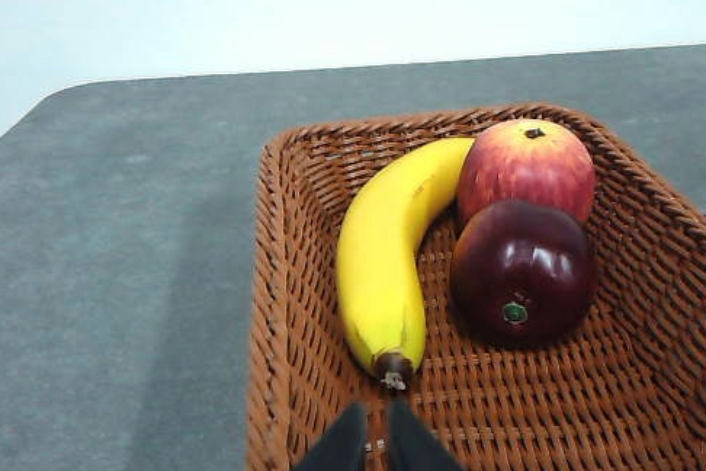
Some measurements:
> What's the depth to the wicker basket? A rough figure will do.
255 mm
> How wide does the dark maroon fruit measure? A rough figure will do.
59 mm
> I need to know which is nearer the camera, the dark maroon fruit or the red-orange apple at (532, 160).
The dark maroon fruit
